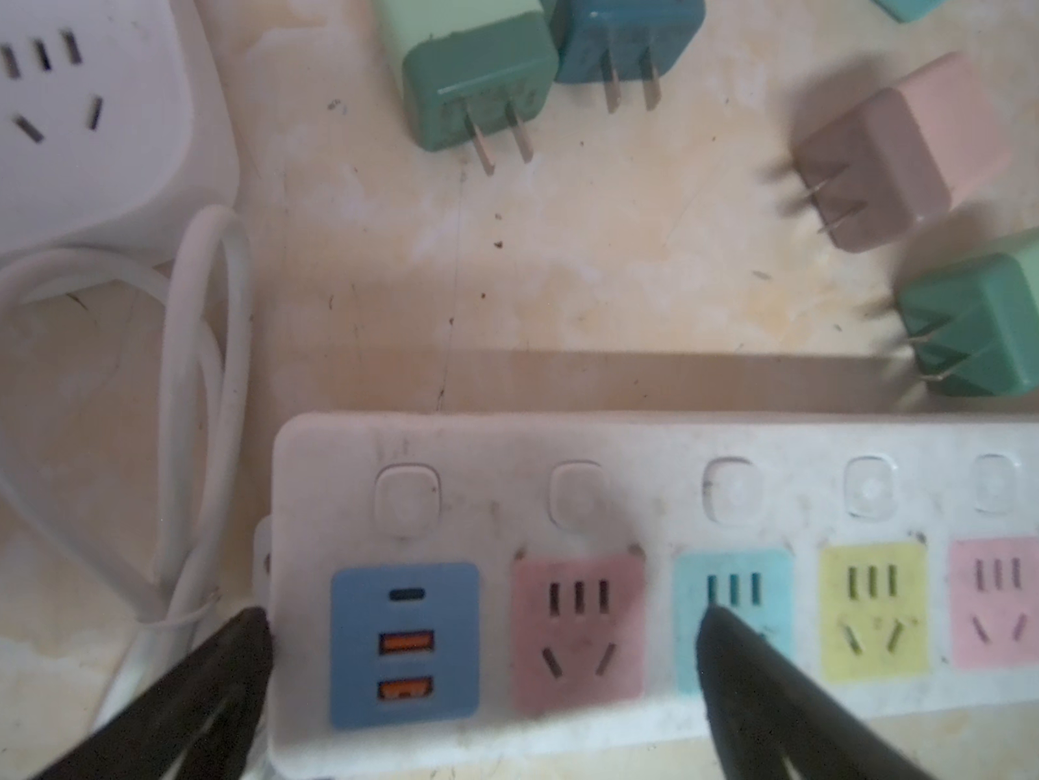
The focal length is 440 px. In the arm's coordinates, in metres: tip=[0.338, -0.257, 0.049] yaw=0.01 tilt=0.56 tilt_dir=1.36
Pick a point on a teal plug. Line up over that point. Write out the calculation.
Teal plug: pixel (999, 318)
Going straight down, the gripper lands at: (474, 622)
Offset right in the image ≈ 0.164 m
Offset up in the image ≈ 0.074 m
Image right, in the arm's axes = (cos(yaw), sin(yaw)) = (cos(0.01), sin(0.01)) = (1.000, 0.010)
Image up, in the arm's axes = (-sin(yaw), cos(yaw)) = (-0.010, 1.000)
Move = offset right * image right + offset up * image up = 0.164 * (1.000, 0.010) + 0.074 * (-0.010, 1.000) = (0.163, 0.076) m
New position = tip + move = (0.338, -0.257) + (0.163, 0.076) = (0.501, -0.181) m
Distance to move = sqrt(0.163^2 + 0.076^2) = 0.180 m
Lined up to begin with (within 0.02 m)? 0.180 >= 0.02, so no
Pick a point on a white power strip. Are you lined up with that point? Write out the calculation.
White power strip: pixel (42, 125)
Going straight down, the gripper lands at: (474, 622)
Offset right in the image ≈ -0.095 m
Offset up in the image ≈ 0.104 m
Image right, in the arm's axes = (cos(yaw), sin(yaw)) = (cos(0.01), sin(0.01)) = (1.000, 0.010)
Image up, in the arm's axes = (-sin(yaw), cos(yaw)) = (-0.010, 1.000)
Move = offset right * image right + offset up * image up = -0.095 * (1.000, 0.010) + 0.104 * (-0.010, 1.000) = (-0.096, 0.103) m
New position = tip + move = (0.338, -0.257) + (-0.096, 0.103) = (0.242, -0.154) m
Distance to move = sqrt((-0.096)^2 + 0.103^2) = 0.141 m
Lined up (within 0.02 m)? 0.141 >= 0.02, so no
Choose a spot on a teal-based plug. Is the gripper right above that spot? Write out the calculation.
Teal-based plug: pixel (471, 55)
Going straight down, the gripper lands at: (474, 622)
Offset right in the image ≈ -0.001 m
Offset up in the image ≈ 0.132 m
Image right, in the arm's axes = (cos(yaw), sin(yaw)) = (cos(0.01), sin(0.01)) = (1.000, 0.010)
Image up, in the arm's axes = (-sin(yaw), cos(yaw)) = (-0.010, 1.000)
Move = offset right * image right + offset up * image up = -0.001 * (1.000, 0.010) + 0.132 * (-0.010, 1.000) = (-0.002, 0.132) m
New position = tip + move = (0.338, -0.257) + (-0.002, 0.132) = (0.336, -0.125) m
Distance to move = sqrt((-0.002)^2 + 0.132^2) = 0.132 m
Lined up (within 0.02 m)? 0.132 >= 0.02, so no
